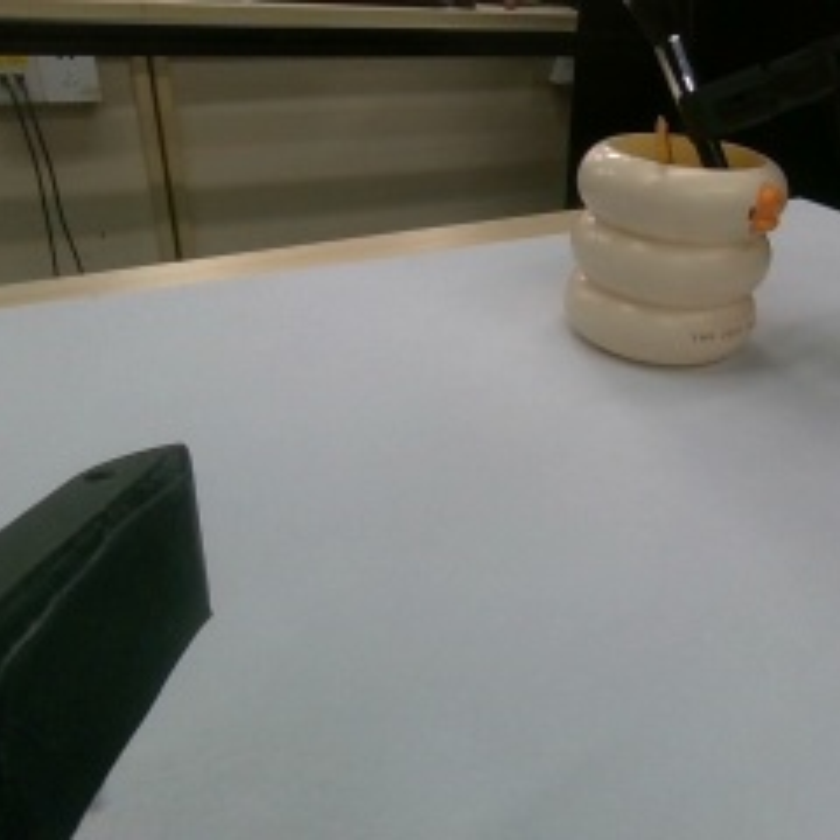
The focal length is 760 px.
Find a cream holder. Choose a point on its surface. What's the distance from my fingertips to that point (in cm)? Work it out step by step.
Where the fingertips would meet: at (555, 471), depth ≈ 11.4 cm
Cream holder: at (673, 253), depth ≈ 35.6 cm
Forward = object depth - fingertip depth = 35.6 - 11.4 = 24.2 cm
Right of the fingertips ≈ 7.6 cm
Down from the fingertips ≈ -8.6 cm
Straight-line distance = √(forward² + right² + down²) = √(24.2² + 7.6² + (-8.6)²) = 26.8 cm
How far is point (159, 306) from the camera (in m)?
0.41
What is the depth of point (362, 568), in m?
0.25
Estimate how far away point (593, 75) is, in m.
1.43
